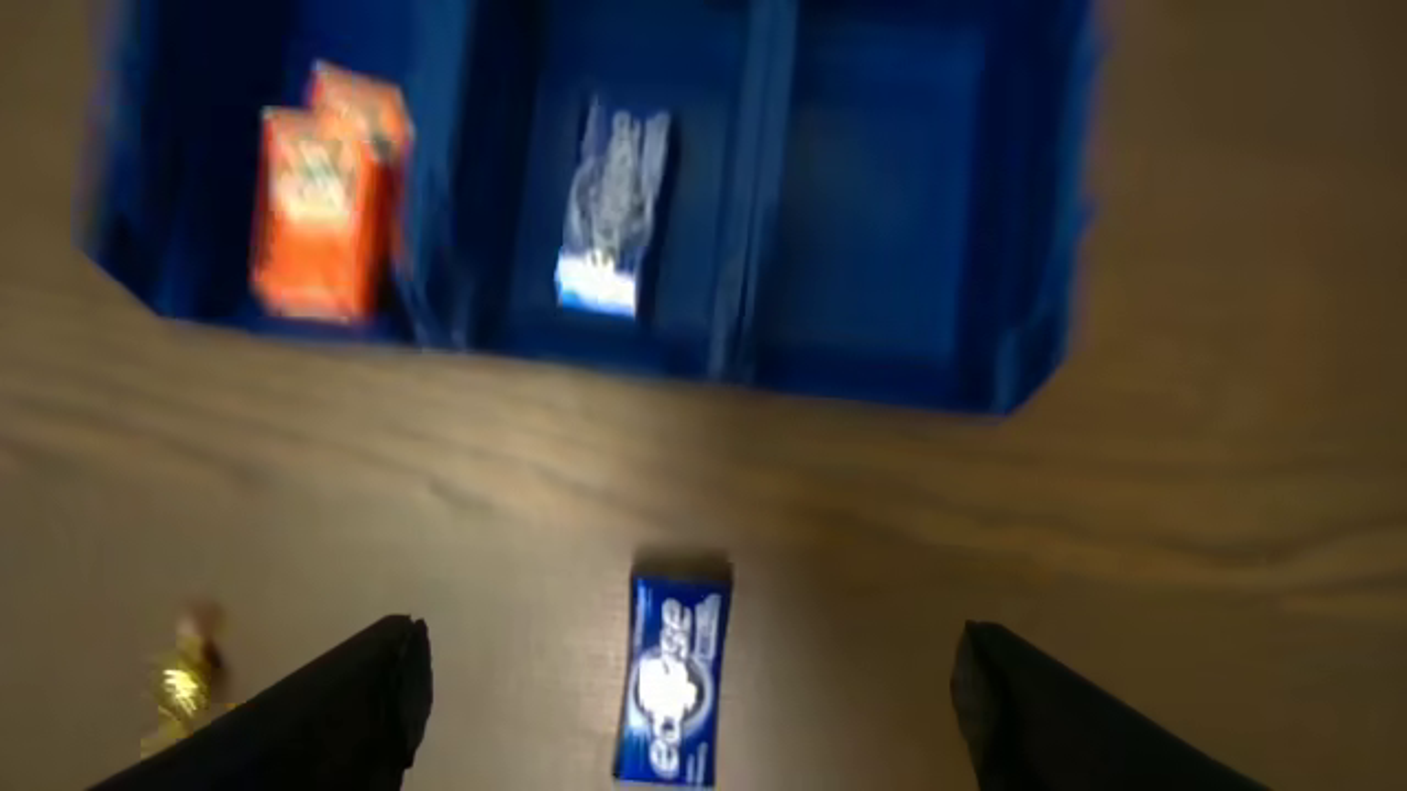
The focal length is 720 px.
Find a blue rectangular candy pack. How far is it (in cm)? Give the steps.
Position in the image: (667, 748)
Opposite edges: (627, 678), (719, 686)
Size in the image = sqrt((719 - 627)**2 + (686 - 678)**2) = 92 px
Actual size ~ 3.3 cm
Depth = focal length * actual size / size in the image = 720 * 3.3 / 92 = 25.8 cm
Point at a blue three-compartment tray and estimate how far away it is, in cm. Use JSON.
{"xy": [867, 234], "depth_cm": 29.4}
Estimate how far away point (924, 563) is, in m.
0.29
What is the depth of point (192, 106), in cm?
23.4
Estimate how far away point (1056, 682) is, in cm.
7.4
